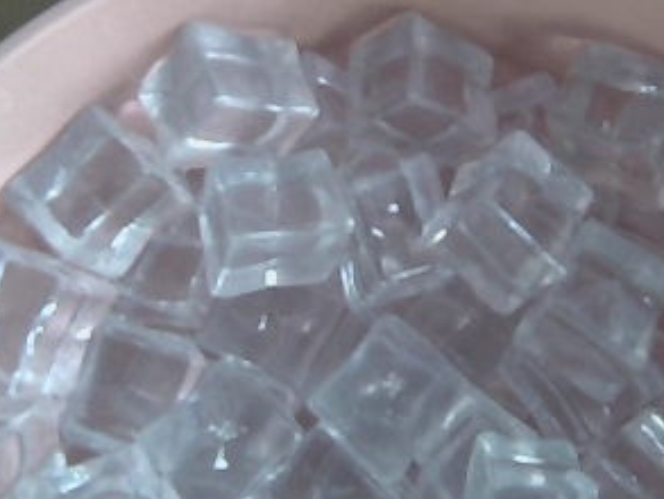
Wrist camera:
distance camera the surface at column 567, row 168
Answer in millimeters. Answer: About 195 millimeters
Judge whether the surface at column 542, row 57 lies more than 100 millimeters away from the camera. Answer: Yep
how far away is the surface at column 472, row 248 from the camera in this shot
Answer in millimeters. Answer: About 198 millimeters
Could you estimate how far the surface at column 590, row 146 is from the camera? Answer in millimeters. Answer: About 193 millimeters
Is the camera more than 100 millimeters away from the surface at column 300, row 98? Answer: Yep
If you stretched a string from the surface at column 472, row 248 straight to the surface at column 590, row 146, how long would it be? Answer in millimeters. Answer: About 30 millimeters
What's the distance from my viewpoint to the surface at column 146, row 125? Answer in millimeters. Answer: About 195 millimeters
